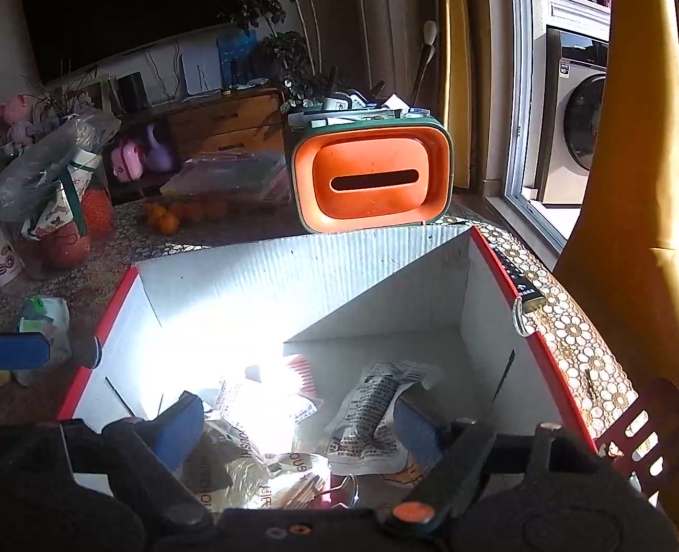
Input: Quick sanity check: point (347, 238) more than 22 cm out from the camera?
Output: yes
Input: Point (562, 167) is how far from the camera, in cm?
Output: ~153.0 cm
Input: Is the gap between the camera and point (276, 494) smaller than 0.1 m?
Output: no
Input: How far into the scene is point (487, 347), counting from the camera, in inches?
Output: ~10.9 in
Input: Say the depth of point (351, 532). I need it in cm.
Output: ~5.1 cm
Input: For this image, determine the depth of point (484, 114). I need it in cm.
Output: ~145.0 cm
